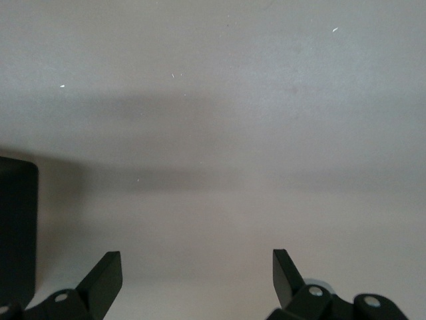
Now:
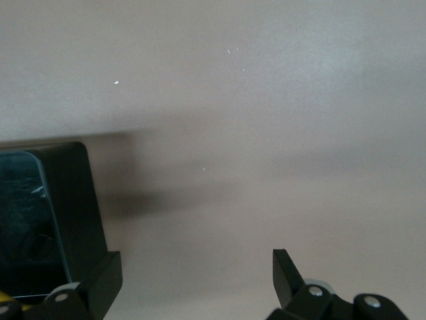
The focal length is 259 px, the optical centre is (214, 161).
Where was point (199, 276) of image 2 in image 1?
[123, 278]
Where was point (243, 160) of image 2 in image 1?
[176, 177]
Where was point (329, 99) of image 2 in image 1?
[263, 134]
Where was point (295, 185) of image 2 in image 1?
[222, 207]
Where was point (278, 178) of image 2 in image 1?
[207, 199]
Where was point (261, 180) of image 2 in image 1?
[191, 198]
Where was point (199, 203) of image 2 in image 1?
[130, 210]
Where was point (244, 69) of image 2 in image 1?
[186, 94]
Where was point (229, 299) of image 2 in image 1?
[150, 303]
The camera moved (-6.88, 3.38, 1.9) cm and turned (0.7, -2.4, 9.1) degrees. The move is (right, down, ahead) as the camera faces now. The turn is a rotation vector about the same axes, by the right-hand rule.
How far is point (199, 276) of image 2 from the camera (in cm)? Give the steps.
In image 1: (123, 278)
Lens distortion: small
With the camera's turn undone = (123, 278) rotated by (-0.7, 2.4, -9.1) degrees = (154, 292)
Parallax in x = 154 - 199 = -45 px
Pixels from centre = 154 - 214 = -60 px
Depth = (focal length * move right - pixels from centre * move ahead) / parallax = (259 * (-6.88) - (-60) * 1.9) / (-45) = (-1781.92 - (-114)) / (-45) = -1667.92 / (-45) = 37.1 cm
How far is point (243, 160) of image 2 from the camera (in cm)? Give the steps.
In image 1: (176, 177)
Lens distortion: small
With the camera's turn undone = (176, 177) rotated by (-0.7, 2.4, -9.1) degrees = (190, 185)
Parallax in x = 190 - 243 = -53 px
Pixels from centre = 190 - 214 = -24 px
Depth = (focal length * move right - pixels from centre * move ahead) / parallax = (259 * (-6.88) - (-24) * 1.9) / (-53) = (-1781.92 - (-45.6)) / (-53) = -1736.32 / (-53) = 32.8 cm
